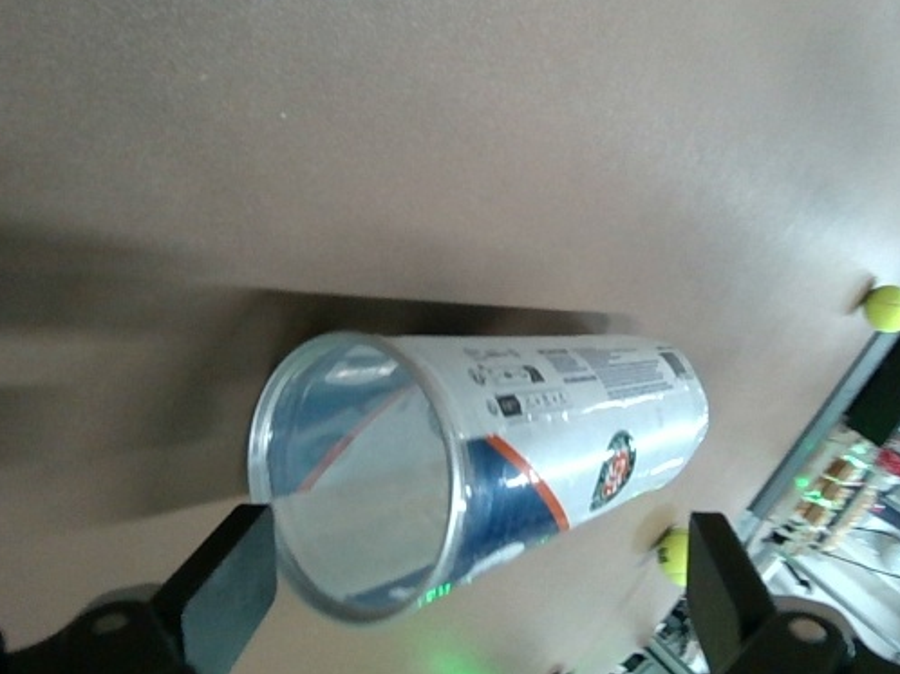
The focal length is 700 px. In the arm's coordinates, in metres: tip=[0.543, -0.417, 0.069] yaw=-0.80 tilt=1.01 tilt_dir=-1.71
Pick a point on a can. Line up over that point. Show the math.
Can: at (414, 461)
Spot straight below the gripper: (449, 515)
Offset right in the image ≈ 0.010 m (measured parallel to the ground, though from here the point appears left of the landing spot)
Offset up in the image ≈ -0.025 m (measured parallel to the ground, though from here the point appears above the landing spot)
Image right, in the arm's axes = (cos(yaw), sin(yaw)) = (cos(-0.80), sin(-0.80)) = (0.697, -0.717)
Image up, in the arm's axes = (-sin(yaw), cos(yaw)) = (0.717, 0.697)
Move = offset right × image right + offset up × image up = 0.010 × (0.697, -0.717) + (-0.025) × (0.717, 0.697) = (-0.011, -0.025) m
New position = tip + move = (0.543, -0.417) + (-0.011, -0.025) = (0.532, -0.442) m
Distance to move = √((-0.011)² + (-0.025)²) = 0.027 m
Lined up before moving (within 0.02 m)? 0.027 ≥ 0.02, so no
